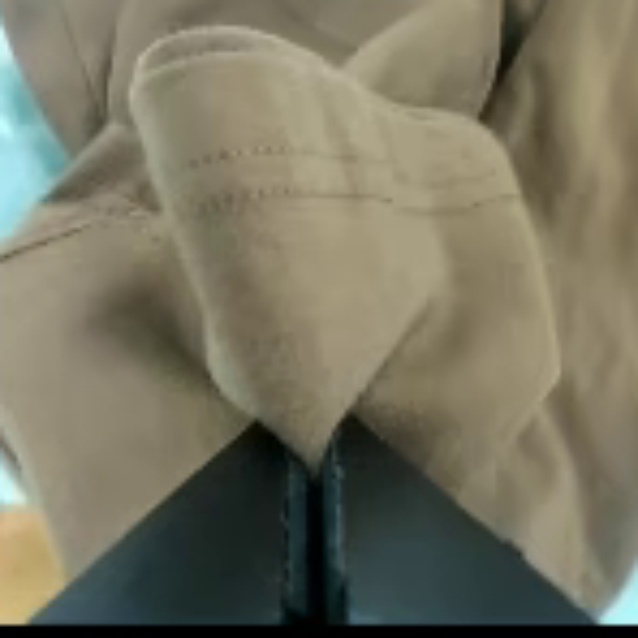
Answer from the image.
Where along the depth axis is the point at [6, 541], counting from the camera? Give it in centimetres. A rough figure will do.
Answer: 29
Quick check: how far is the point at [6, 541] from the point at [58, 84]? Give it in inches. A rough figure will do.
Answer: 5
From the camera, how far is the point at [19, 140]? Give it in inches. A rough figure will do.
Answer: 11
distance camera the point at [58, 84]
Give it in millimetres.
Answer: 279
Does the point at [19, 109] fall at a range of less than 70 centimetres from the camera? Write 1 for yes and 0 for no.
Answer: 1
